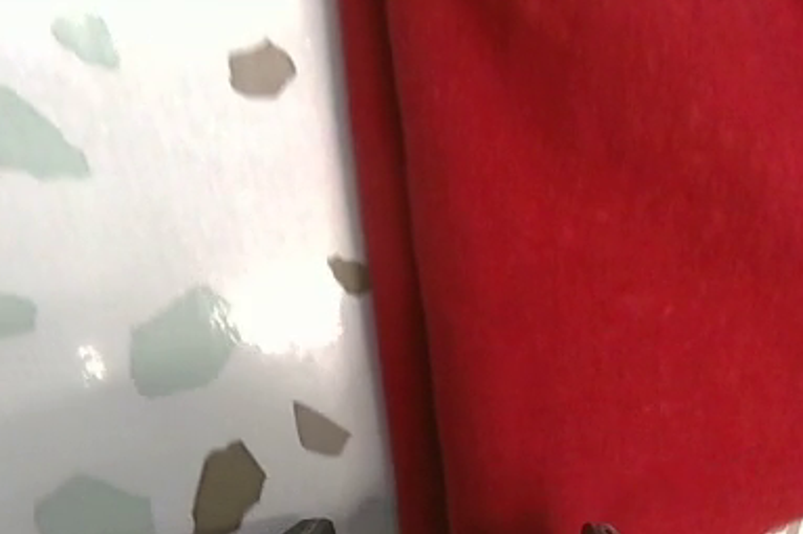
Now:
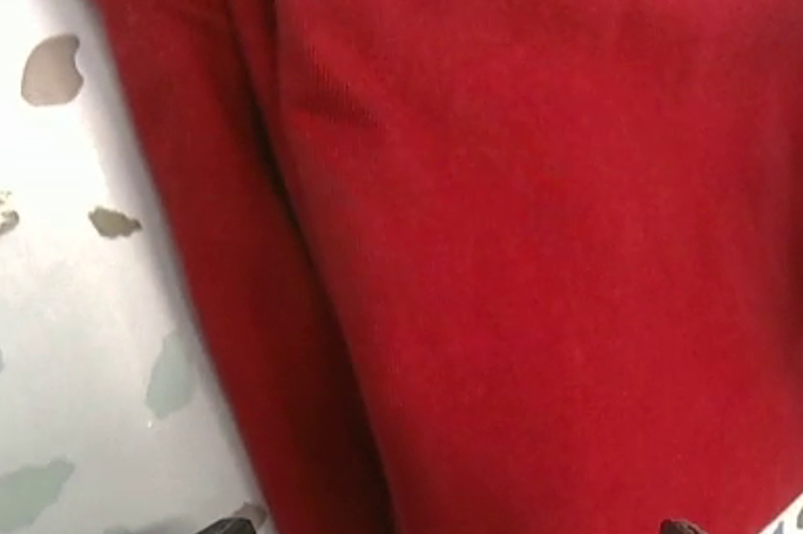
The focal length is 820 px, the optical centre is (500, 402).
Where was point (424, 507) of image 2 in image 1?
moved
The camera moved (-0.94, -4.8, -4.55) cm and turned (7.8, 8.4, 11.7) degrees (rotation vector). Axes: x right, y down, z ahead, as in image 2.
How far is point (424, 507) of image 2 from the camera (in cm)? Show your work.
In image 1: it moved, so can't triangulate
Depth by eye ≈ 16.1 cm
